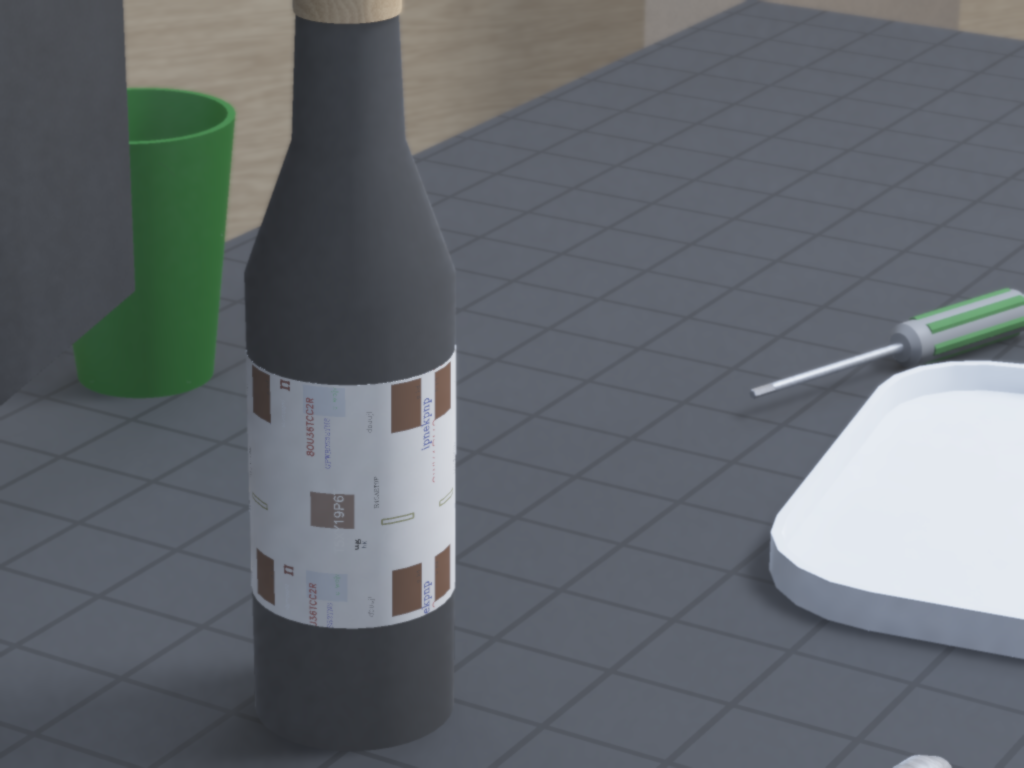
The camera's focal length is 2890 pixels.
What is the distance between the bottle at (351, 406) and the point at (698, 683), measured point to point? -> 0.156 m
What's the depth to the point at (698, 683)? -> 0.885 m
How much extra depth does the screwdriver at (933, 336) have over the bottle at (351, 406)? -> 0.325 m
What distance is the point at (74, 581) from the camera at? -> 0.947 m
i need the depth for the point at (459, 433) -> 1.068 m
